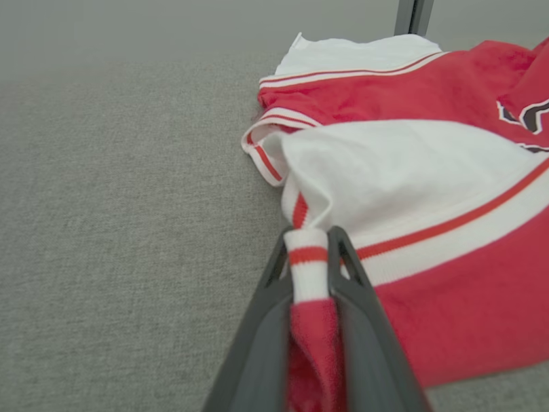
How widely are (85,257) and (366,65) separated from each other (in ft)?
0.69

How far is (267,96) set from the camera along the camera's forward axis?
211mm

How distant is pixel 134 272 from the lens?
0.490 feet

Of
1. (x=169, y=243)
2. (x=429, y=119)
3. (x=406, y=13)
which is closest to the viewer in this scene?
(x=169, y=243)

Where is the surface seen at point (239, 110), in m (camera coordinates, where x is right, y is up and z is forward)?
(-0.023, 0.063, 0.226)

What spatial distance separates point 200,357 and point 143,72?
9.92 inches

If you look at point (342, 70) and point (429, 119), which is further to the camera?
point (342, 70)

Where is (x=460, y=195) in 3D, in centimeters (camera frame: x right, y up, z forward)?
(7.4, 0.4, 12.2)

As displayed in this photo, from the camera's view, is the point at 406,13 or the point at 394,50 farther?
the point at 406,13

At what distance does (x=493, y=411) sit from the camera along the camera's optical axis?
9.7 cm

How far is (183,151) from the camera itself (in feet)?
0.66

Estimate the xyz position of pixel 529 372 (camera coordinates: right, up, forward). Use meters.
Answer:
(0.090, -0.060, 0.102)

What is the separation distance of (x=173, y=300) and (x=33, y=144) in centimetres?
16.8

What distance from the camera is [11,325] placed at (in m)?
0.14

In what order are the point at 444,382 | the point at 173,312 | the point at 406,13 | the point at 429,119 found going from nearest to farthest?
the point at 444,382 → the point at 173,312 → the point at 429,119 → the point at 406,13

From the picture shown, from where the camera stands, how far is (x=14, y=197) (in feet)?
0.64

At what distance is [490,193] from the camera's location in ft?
0.41

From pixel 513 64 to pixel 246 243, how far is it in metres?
0.22

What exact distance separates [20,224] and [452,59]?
0.27 meters

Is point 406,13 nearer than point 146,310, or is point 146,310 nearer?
point 146,310

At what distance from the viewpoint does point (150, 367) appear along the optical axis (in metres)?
0.12

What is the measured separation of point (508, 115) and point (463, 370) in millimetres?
151

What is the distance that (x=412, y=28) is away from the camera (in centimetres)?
60.3
